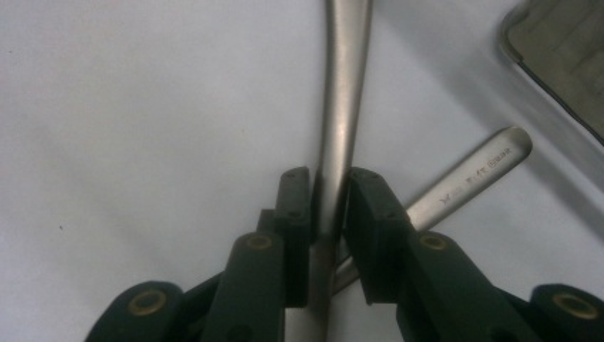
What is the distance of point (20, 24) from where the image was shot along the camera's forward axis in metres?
0.118

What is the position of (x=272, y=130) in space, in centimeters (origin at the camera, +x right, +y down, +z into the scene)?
(-1.0, -1.5, 11.3)

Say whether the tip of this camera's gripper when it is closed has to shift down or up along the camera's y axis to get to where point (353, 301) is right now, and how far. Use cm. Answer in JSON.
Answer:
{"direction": "down", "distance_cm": 3.9}

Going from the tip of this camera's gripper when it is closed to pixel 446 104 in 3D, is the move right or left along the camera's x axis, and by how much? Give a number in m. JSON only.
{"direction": "right", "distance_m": 0.043}

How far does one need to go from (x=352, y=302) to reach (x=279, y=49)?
9.5cm

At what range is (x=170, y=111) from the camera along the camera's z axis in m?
0.115

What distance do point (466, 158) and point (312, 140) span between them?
5.5 centimetres

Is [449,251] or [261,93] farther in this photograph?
[261,93]

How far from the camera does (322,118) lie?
109mm

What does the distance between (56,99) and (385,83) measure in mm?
123

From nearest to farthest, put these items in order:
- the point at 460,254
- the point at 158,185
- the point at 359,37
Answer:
the point at 460,254
the point at 359,37
the point at 158,185

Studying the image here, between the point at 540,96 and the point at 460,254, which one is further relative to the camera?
the point at 540,96

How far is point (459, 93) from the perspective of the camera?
110 millimetres

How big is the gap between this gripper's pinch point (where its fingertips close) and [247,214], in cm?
3.0

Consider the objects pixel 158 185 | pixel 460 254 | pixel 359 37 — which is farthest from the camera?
pixel 158 185

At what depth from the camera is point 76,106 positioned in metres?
0.116

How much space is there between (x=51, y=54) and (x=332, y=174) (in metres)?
0.117

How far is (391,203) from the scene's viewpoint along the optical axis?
74mm

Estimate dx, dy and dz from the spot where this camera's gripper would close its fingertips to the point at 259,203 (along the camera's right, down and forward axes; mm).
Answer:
(-24, 5, 0)

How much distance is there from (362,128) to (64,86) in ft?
0.371

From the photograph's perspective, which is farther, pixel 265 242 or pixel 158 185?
pixel 158 185

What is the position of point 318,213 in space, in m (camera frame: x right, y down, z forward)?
(0.005, 0.012, 0.089)

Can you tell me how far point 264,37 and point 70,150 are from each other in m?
0.084

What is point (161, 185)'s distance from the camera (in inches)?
4.50

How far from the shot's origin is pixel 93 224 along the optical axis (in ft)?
0.377

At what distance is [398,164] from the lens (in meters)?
0.111

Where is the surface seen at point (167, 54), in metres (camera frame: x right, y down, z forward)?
(-0.050, -0.043, 0.115)
